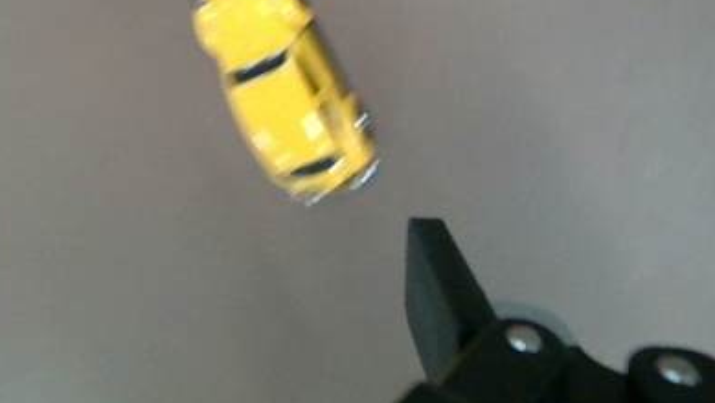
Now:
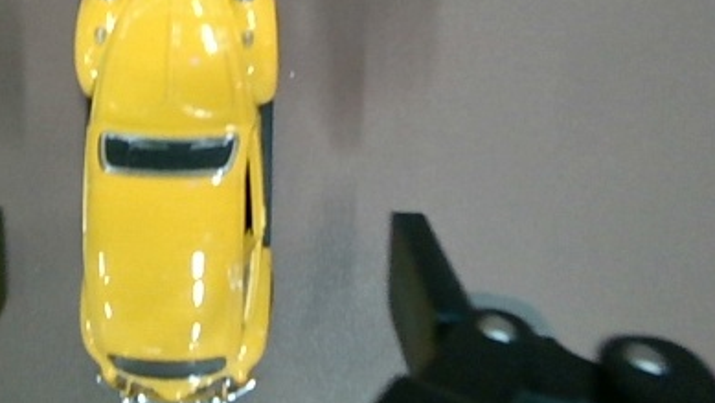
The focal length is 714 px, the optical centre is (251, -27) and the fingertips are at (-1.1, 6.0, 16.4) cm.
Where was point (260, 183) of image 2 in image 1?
[318, 62]
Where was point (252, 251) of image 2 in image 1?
[326, 98]
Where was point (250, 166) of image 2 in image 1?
[303, 58]
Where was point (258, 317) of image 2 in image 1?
[350, 131]
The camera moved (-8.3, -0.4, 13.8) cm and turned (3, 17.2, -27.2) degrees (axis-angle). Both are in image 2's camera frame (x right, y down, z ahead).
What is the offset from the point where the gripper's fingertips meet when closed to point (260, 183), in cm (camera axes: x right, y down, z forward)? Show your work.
In image 1: (318, 62)
Lens distortion: small
Without the rotation = (318, 62) rotated by (-3, -17.2, 27.2) degrees = (50, 72)
Shift in x = 50 − 260 = -210 px
Pixels from centre = 50 − 251 = -201 px
Depth = (focal length × move right − pixels from centre × move ahead) / shift = (714 × (-8.3) − (-201) × 13.8) / (-210) = (-5926.2 − (-2773.8)) / (-210) = -3152.4 / (-210) = 15.0 cm
Right of the camera = (x − centre x) × depth / focal length = (260 − 251) × 15.0 / 714 = 0.2 cm
Down from the camera = (y − centre y) × depth / focal length = (183 − (-27)) × 15.0 / 714 = 4.4 cm
Offset = (right, down, depth) − fingertips = (0.2, 4.4, 15.0) − (-1.1, 6.0, 16.4) = (1.3, -1.6, -1.4) cm
Between the fingers? maybe
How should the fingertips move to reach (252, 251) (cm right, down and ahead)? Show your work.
In image 1: (326, 98)
Lens distortion: small
Without the rotation = (326, 98) rotated by (-3, -17.2, 27.2) degrees = (39, 109)
Shift in x = 39 − 252 = -213 px
Pixels from centre = 39 − 251 = -212 px
Depth = (focal length × move right − pixels from centre × move ahead) / shift = (714 × (-8.3) − (-212) × 13.8) / (-213) = (-5926.2 − (-2925.6)) / (-213) = -3000.6 / (-213) = 14.1 cm
Right of the camera = (x − centre x) × depth / focal length = (252 − 251) × 14.1 / 714 = 0.0 cm
Down from the camera = (y − centre y) × depth / focal length = (251 − (-27)) × 14.1 / 714 = 5.5 cm
Offset = (right, down, depth) − fingertips = (0.0, 5.5, 14.1) − (-1.1, 6.0, 16.4) = (1.1, -0.5, -2.3) cm
Between the fingers? yes
